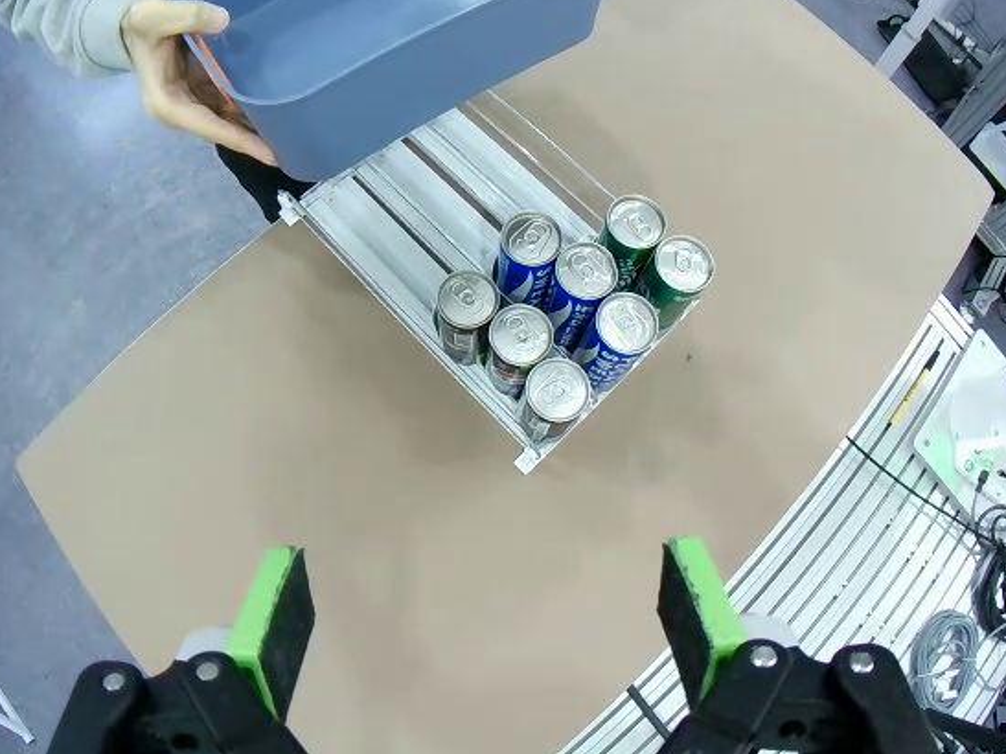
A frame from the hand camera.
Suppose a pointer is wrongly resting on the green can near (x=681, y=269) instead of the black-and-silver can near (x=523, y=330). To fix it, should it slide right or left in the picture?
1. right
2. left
2.
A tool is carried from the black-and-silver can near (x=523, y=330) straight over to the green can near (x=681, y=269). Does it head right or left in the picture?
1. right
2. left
1.
